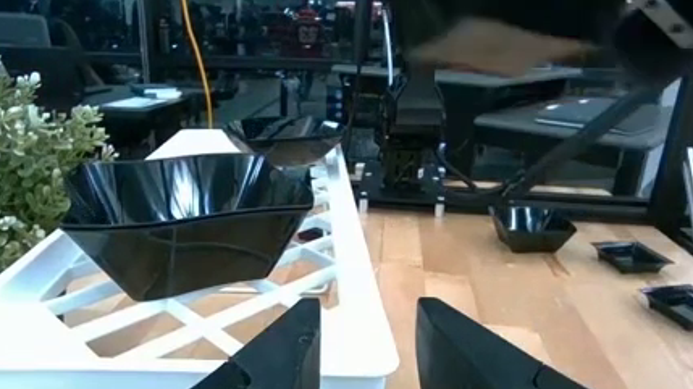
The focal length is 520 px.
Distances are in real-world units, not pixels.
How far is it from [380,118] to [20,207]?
542 millimetres

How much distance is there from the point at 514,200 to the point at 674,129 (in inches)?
8.57

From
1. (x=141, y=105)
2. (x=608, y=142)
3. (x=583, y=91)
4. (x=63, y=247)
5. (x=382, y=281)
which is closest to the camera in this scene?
(x=63, y=247)

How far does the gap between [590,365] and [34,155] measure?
0.415 meters

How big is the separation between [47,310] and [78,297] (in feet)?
0.045

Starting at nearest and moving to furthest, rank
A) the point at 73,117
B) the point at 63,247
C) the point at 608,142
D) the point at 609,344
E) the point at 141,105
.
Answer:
the point at 63,247
the point at 73,117
the point at 609,344
the point at 608,142
the point at 141,105

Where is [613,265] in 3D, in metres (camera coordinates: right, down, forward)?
(0.302, 0.081, 0.601)

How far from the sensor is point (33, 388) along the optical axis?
0.141 m

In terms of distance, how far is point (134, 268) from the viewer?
0.586 ft

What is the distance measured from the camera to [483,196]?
0.768 m

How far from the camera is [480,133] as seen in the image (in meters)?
1.180

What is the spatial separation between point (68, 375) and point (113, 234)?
0.155 ft

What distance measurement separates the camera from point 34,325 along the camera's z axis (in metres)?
0.160

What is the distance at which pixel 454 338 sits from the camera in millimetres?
84

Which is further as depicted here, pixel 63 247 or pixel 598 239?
pixel 598 239

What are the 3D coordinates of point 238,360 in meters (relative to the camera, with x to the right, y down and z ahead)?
(-0.015, 0.024, 0.072)

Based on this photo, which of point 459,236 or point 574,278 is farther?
point 459,236

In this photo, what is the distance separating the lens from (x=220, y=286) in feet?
0.666

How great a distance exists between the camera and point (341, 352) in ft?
0.474

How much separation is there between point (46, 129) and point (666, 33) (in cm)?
35.3

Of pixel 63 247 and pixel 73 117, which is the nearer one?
pixel 63 247

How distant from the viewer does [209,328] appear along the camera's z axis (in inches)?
6.69

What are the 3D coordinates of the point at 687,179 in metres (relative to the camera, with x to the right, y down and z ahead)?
(0.439, -0.018, 0.692)
